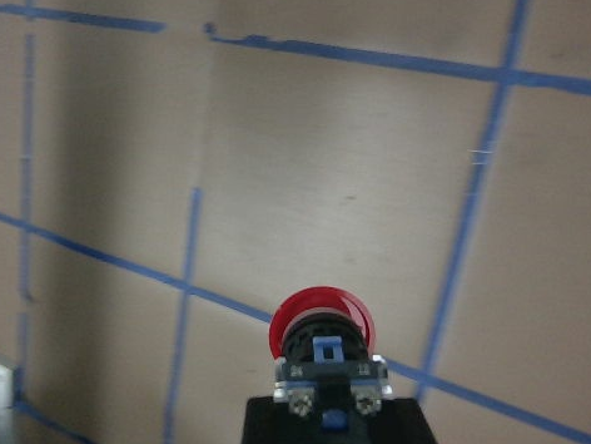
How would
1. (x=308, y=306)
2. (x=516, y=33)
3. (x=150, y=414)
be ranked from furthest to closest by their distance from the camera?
(x=150, y=414) → (x=516, y=33) → (x=308, y=306)

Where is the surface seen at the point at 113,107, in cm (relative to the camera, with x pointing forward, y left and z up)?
(57.5, 18.0, 11.3)

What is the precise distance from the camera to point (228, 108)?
0.512m

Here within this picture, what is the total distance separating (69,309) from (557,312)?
1.690 ft

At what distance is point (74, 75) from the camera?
59.2 centimetres

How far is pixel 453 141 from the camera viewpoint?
1.396ft

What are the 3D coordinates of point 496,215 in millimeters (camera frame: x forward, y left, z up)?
(421, -145, 5)

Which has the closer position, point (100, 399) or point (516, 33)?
point (516, 33)

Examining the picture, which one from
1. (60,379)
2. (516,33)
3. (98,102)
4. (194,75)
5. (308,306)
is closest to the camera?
(308,306)

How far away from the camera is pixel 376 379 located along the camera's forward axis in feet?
0.491

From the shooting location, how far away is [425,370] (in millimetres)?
472

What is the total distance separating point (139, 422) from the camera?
2.127ft

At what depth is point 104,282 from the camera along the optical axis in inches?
24.86

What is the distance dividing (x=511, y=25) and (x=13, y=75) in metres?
0.517

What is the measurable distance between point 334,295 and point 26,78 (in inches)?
21.53

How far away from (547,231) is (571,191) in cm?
3.2

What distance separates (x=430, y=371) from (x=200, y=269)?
0.233 m

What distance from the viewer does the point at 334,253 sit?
1.609 feet

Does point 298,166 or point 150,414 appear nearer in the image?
point 298,166

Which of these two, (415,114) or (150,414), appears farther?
(150,414)

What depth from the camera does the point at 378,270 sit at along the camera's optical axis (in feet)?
1.556

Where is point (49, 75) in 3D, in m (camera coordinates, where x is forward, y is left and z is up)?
(0.609, 0.258, 0.153)

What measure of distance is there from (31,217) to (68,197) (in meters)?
0.071
